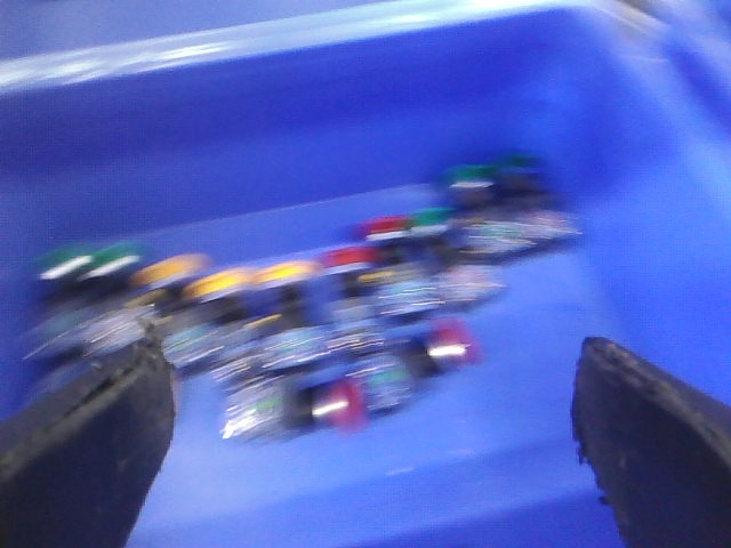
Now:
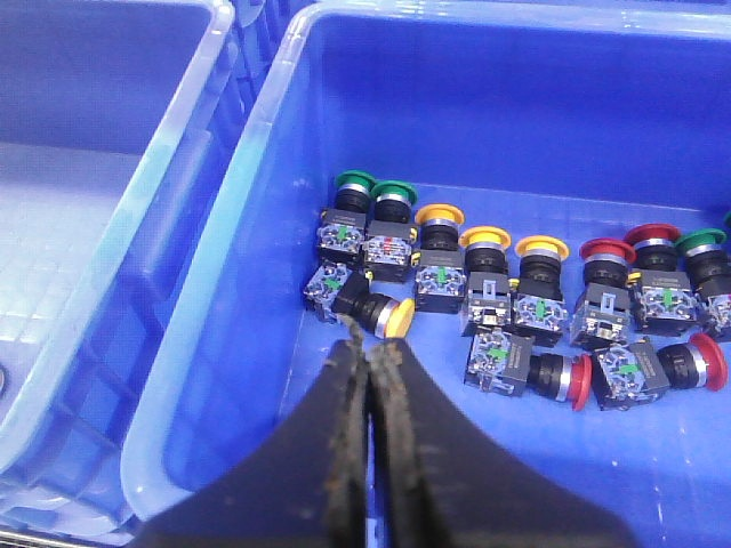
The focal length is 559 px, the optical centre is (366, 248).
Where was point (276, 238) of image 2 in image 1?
out of view
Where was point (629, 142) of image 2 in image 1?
[328, 145]
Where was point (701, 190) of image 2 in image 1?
[415, 167]
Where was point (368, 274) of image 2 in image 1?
hidden
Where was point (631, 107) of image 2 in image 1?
[312, 117]
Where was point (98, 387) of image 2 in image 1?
out of view
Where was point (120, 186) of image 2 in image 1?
out of view
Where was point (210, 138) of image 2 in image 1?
out of view
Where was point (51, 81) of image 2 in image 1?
out of view
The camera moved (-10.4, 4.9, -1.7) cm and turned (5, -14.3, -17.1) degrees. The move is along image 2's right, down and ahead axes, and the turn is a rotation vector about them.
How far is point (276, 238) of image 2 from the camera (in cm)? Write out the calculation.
In image 1: out of view, so can't triangulate
Depth ≈ 33.2 cm
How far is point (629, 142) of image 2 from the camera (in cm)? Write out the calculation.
In image 1: (328, 145)
Lens distortion: small
Without the rotation = (328, 145) rotated by (-5, 14.3, 17.1) degrees = (492, 207)
Parallax in x = 492 − 629 = -137 px
Pixels from centre = 492 − 366 = 126 px
Depth = (focal length × move right − pixels from centre × move ahead) ÷ parallax = (559 × (-10.4) − 126 × (-1.7)) ÷ (-137) = (-5813.6 − (-214.2)) ÷ (-137) = -5599.4 ÷ (-137) = 40.9 cm
